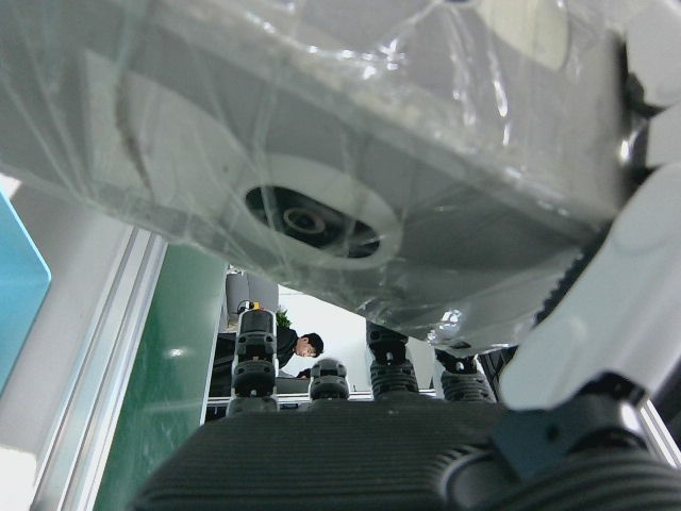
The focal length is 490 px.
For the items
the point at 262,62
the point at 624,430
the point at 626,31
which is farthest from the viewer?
the point at 626,31

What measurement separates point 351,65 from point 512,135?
1.50 inches

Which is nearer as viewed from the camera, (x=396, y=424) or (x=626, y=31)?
(x=396, y=424)

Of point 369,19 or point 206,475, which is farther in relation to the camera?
point 369,19

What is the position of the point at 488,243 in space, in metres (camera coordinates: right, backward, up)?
(0.037, -0.125, 0.004)

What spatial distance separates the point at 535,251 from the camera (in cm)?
12.3

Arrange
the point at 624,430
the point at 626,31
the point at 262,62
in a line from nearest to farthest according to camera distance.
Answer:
the point at 624,430 → the point at 262,62 → the point at 626,31

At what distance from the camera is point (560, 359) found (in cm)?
8.6

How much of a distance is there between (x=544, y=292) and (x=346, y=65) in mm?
79

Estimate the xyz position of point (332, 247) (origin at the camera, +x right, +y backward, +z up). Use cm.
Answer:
(-0.3, -14.4, 0.4)

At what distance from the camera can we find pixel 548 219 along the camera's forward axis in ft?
0.366

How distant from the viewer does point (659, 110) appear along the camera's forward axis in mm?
115

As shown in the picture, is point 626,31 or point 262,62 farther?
point 626,31

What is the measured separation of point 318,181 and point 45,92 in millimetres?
71

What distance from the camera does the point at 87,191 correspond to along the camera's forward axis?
0.147 m

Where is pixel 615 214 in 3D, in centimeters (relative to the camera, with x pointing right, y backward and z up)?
(6.2, -11.1, 1.0)

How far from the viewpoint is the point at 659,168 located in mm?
101

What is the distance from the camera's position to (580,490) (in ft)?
0.229

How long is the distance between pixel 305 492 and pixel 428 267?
7.8 centimetres

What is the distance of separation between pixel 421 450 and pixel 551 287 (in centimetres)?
6.5

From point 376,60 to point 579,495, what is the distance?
87 millimetres

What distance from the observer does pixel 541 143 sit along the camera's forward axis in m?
0.110

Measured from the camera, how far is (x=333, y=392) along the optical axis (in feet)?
0.711
